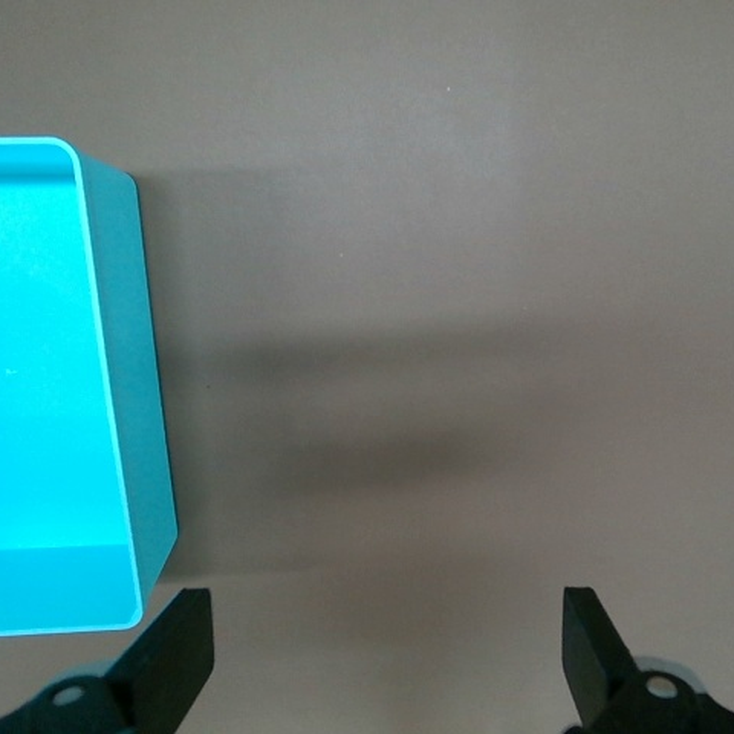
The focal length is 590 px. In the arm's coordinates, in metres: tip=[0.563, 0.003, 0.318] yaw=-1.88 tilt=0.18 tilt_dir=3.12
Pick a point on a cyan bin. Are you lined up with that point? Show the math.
Cyan bin: pixel (57, 523)
Going straight down, the gripper lands at: (391, 347)
Error right in the picture: about -0.286 m
Error up in the picture: about -0.140 m
Picture right, in the arm's axes = (cos(yaw), sin(yaw)) = (cos(-1.88), sin(-1.88)) = (-0.304, -0.953)
Picture up, in the arm's axes = (-sin(yaw), cos(yaw)) = (0.953, -0.304)
Move = error right * picture right + error up * picture up = -0.286 * (-0.304, -0.953) + (-0.140) * (0.953, -0.304) = (-0.046, 0.315) m
Goal = tip + move = (0.563, 0.003) + (-0.046, 0.315) = (0.517, 0.318) m
Length of the move = sqrt((-0.046)^2 + 0.315^2) = 0.318 m
Lined up (within 0.02 m)? 0.318 >= 0.02, so no
